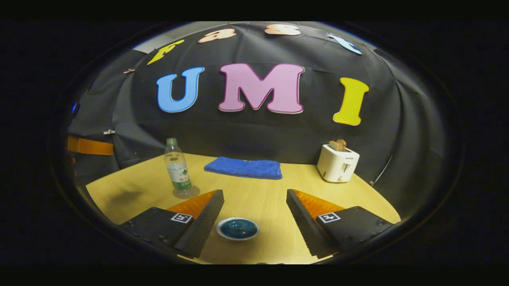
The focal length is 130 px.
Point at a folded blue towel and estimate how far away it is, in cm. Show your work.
Location: (244, 167)
Endpoints: (206, 165), (280, 171)
Size in pixels = sqrt((280 - 206)^2 + (171 - 165)^2) = 74 px
Physical size: about 35.4 cm
Depth = focal length * physical size / size in pixels = 130 * 35.4 / 74 = 62.2 cm
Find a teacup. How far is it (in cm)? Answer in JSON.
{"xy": [237, 228], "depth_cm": 22.0}
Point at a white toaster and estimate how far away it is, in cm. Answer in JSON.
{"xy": [338, 163], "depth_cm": 42.4}
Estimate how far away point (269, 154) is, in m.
0.656
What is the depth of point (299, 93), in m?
0.506
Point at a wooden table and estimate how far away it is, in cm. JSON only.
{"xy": [254, 198], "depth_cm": 37.9}
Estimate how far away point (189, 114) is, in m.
0.612
